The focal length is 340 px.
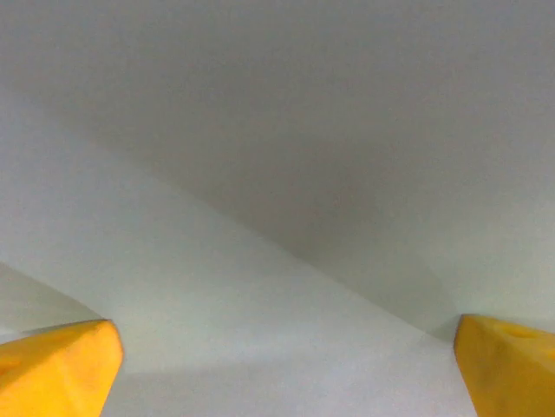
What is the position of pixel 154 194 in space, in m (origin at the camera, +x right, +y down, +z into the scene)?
(-0.028, -0.003, 0.077)

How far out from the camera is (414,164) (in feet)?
0.248

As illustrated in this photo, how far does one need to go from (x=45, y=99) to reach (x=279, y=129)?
4.8 cm

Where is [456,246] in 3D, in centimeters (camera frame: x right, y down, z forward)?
(4.4, 0.9, 8.4)

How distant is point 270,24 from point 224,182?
3.3 centimetres

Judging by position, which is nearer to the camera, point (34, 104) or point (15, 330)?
point (34, 104)

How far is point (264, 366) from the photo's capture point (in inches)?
3.90

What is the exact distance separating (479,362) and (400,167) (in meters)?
0.053

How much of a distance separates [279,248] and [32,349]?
5.9cm

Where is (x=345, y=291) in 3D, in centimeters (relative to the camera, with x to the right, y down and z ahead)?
(1.8, 2.2, 8.9)

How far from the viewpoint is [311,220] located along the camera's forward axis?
81mm

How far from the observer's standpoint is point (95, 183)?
76 millimetres

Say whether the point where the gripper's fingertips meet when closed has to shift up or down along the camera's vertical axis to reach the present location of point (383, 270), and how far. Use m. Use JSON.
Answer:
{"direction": "up", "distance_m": 0.019}

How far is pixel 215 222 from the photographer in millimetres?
80

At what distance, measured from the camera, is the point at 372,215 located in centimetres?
8.0

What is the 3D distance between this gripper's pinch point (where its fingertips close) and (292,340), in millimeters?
4

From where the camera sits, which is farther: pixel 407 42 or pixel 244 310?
pixel 244 310

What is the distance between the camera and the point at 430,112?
71 mm

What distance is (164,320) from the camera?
0.092m

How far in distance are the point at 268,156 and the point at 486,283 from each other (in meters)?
0.066

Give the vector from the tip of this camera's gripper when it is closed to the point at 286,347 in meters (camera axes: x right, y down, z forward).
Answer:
(0.001, 0.004, 0.003)

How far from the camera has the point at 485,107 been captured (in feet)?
0.232

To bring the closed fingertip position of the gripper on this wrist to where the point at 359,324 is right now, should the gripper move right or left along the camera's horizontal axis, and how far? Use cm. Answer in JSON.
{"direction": "right", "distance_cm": 2.1}
